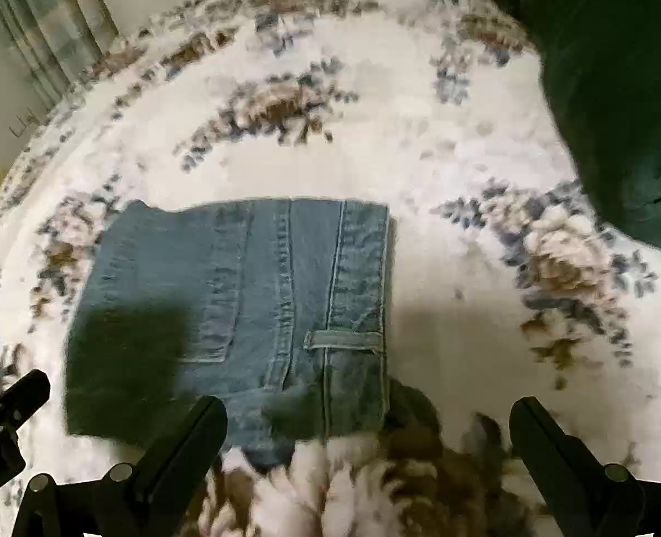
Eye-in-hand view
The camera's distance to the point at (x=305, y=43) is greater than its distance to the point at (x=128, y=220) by 12.0 cm.
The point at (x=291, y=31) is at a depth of 48.3 cm.
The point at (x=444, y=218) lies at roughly 28.3 cm from the camera.
